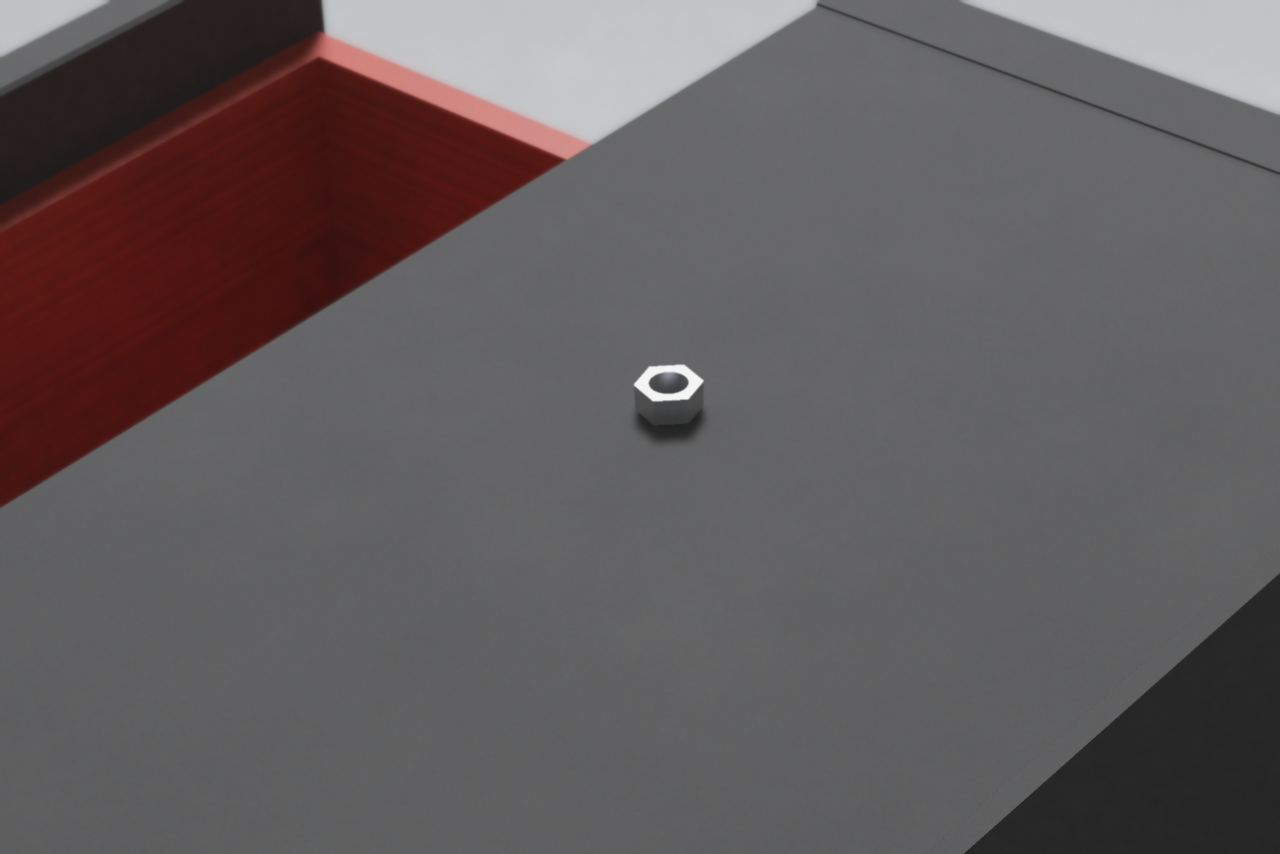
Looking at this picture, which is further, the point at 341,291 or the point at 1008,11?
the point at 1008,11

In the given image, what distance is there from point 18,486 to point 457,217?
0.108 metres

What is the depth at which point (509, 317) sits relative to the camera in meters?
0.599

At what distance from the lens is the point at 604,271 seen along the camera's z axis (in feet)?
2.000

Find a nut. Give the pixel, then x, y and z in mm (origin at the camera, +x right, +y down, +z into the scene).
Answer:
[669, 395], at (5, -5, 569)

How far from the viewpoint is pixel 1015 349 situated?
586mm

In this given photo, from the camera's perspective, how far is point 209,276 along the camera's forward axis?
0.763 metres

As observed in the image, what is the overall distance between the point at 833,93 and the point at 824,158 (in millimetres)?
23

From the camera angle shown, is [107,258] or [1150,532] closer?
[1150,532]

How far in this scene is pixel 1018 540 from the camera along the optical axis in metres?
0.544

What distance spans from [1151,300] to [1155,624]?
0.289 feet

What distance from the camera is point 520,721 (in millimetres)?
512

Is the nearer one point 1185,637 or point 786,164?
point 1185,637

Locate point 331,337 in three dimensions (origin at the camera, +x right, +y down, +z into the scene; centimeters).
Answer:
(-5.2, -1.5, 59.5)

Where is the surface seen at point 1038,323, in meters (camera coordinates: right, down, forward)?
(0.066, -0.017, 0.593)

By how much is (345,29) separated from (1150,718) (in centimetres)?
290.4

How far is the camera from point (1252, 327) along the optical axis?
1.935 ft

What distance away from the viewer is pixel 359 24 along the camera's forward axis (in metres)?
3.377
